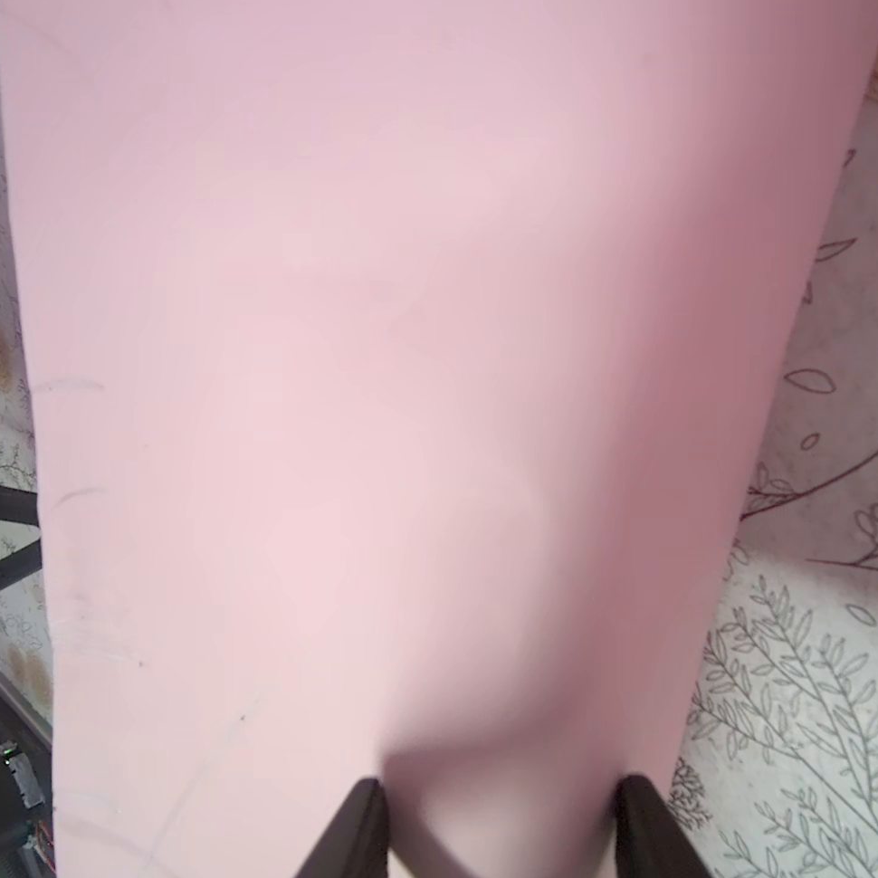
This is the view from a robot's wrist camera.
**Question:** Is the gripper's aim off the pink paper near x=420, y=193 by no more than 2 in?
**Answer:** No

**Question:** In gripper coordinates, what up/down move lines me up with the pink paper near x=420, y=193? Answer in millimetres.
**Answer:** up by 82

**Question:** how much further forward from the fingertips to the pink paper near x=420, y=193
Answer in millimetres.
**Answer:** 22

